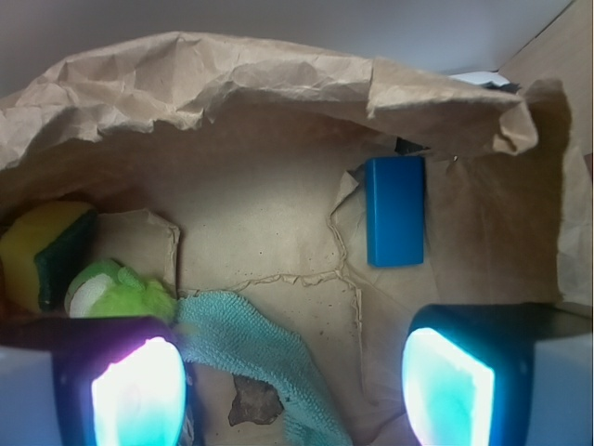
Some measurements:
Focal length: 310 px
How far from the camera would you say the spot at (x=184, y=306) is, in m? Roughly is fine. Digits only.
0.16

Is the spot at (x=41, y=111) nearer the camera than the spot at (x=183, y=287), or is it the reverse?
spot at (x=41, y=111)

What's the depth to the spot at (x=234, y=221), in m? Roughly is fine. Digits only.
0.19

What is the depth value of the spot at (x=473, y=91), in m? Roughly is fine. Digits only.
0.07

